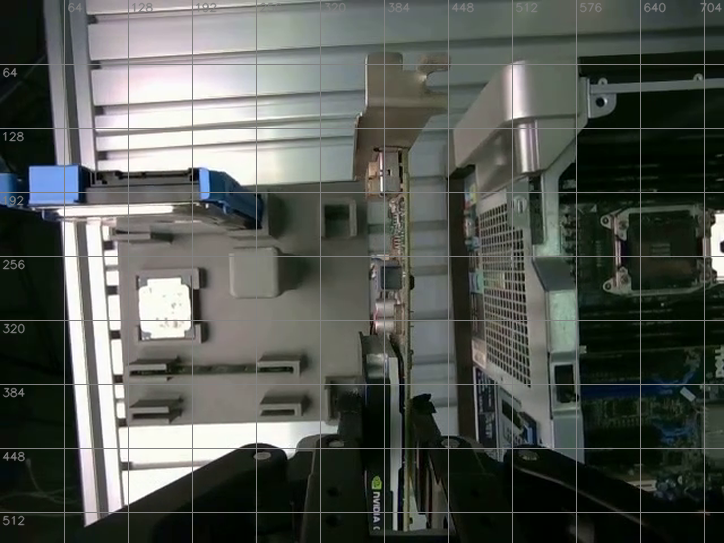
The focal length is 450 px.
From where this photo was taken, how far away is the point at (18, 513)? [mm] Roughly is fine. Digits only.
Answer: 1277
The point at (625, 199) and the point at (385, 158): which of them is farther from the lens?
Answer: point at (625, 199)
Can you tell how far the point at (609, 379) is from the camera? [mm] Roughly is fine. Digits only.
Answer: 378
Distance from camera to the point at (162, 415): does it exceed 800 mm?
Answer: no
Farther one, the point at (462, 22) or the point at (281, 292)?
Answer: point at (462, 22)
